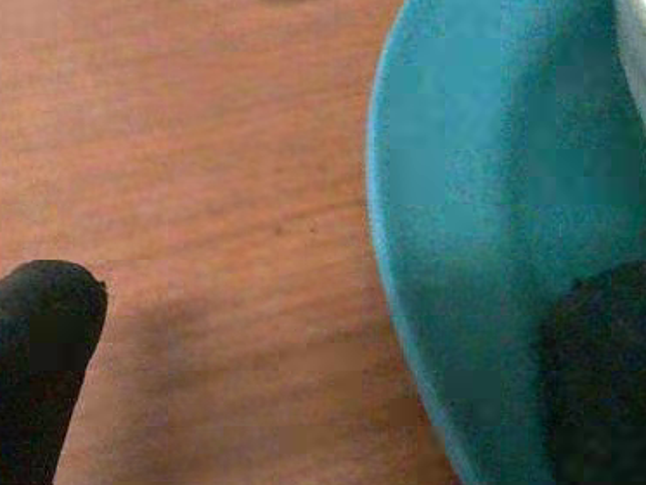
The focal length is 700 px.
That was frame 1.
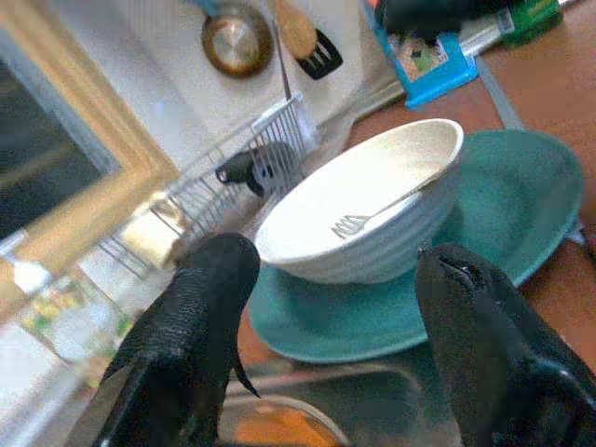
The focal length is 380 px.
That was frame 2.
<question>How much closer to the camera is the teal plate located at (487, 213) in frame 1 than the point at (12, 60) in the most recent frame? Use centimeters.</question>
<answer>54.3 cm</answer>
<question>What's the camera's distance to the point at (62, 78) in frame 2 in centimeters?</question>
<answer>69.0 cm</answer>
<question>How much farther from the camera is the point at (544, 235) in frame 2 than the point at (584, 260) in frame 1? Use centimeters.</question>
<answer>6.7 cm</answer>
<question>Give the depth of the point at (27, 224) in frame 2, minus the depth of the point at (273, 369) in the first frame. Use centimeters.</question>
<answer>47.4 cm</answer>
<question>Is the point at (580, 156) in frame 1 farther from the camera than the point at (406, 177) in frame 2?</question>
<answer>No</answer>
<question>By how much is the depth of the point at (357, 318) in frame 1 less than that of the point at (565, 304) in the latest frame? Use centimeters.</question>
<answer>5.2 cm</answer>
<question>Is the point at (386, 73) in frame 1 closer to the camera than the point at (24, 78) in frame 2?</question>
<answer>Yes</answer>
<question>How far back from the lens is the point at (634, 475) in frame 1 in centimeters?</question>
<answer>7.6 cm</answer>
